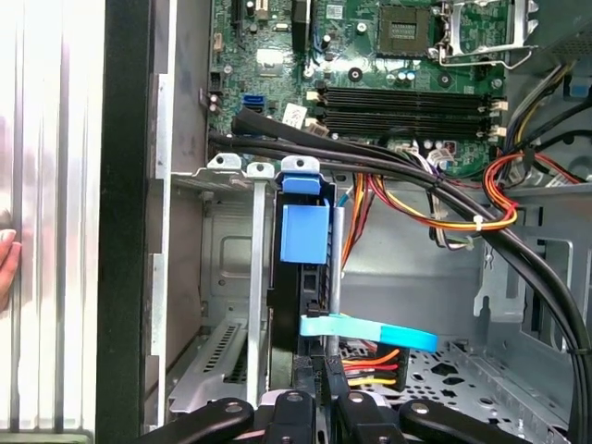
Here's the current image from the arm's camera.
- 0.5 meters — is the surface at 314,67 closer than that to the camera?
Options: No | Yes
- Yes
- For the surface at 36,48 and the disk @ 302,268, whose distance to the camera is larger?
Options: the disk @ 302,268 | the surface at 36,48
- the surface at 36,48
- Is the surface at 224,67 out past 0.4 meters from the camera?
Options: No | Yes
- No
- Taking 0.08 meters as the threshold, is the surface at 106,93 beyond it from the camera?
Options: No | Yes
- Yes
- Say the depth of the surface at 112,423.
Options: 0.15 meters | 0.32 meters | 0.07 meters
- 0.15 meters
- Distance from the disk @ 302,268 to the surface at 106,93?
Options: 0.11 meters | 0.07 meters | 0.17 meters
- 0.11 meters
- What depth would a depth sensor at the camera report for the surface at 35,179?
Options: 0.15 meters | 0.69 meters | 0.32 meters
- 0.32 meters
- please estimate depth for the surface at 487,229
Options: 0.22 meters | 0.46 meters
- 0.22 meters
